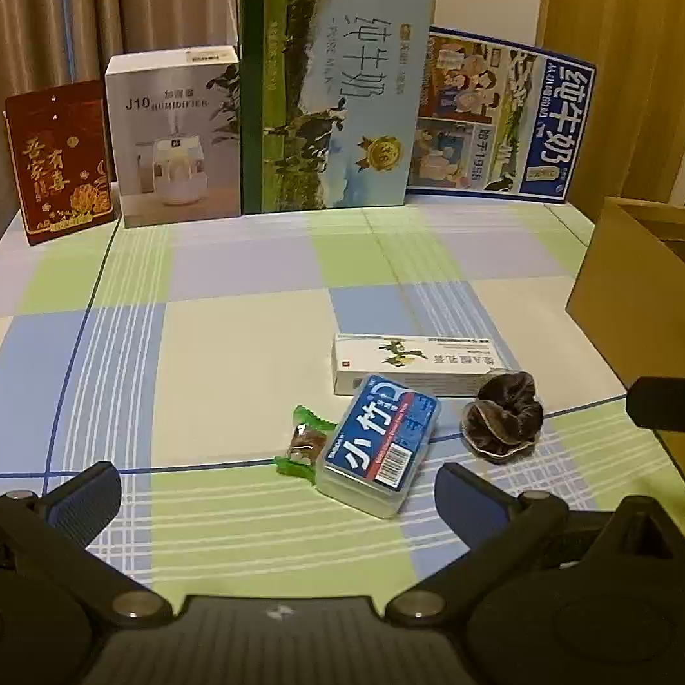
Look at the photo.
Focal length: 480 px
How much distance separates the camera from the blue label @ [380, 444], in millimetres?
About 277 millimetres.

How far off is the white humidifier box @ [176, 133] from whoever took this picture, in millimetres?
Estimated at 450 millimetres.

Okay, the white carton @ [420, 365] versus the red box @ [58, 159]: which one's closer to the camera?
That would be the white carton.

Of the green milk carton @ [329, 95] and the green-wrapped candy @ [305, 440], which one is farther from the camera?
I think the green milk carton.

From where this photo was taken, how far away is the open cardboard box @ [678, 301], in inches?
Somewhere near 10.7 inches.

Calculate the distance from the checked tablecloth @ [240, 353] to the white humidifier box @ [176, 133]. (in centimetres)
I'd say 24.7 centimetres.

